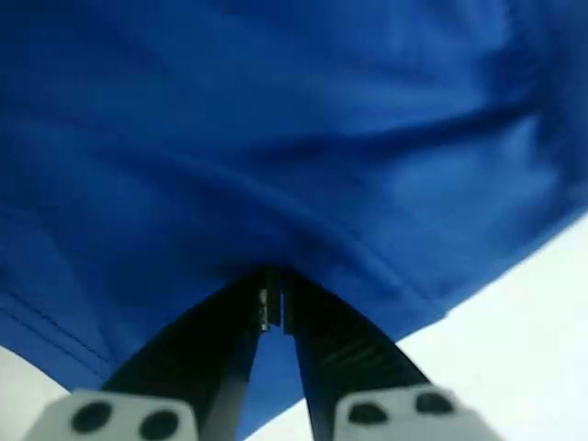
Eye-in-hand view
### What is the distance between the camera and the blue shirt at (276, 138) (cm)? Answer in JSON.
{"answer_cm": 11.5}

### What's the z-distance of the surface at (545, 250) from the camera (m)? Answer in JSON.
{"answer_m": 0.128}

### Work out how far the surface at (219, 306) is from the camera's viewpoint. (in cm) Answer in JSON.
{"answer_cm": 11.1}

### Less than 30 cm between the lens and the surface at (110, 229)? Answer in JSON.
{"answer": true}

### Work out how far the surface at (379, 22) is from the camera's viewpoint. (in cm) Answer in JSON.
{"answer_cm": 10.4}

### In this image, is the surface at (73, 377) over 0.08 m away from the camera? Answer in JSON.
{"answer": true}

